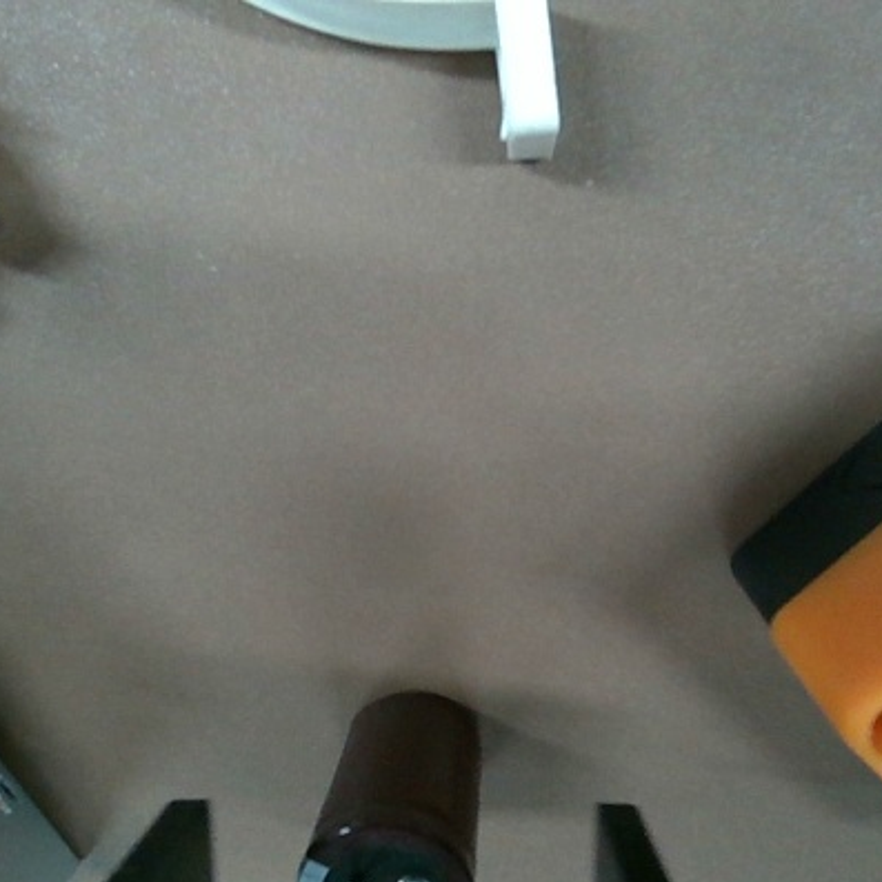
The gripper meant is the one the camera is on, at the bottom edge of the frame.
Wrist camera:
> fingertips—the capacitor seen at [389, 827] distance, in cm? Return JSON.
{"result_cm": 3.2}
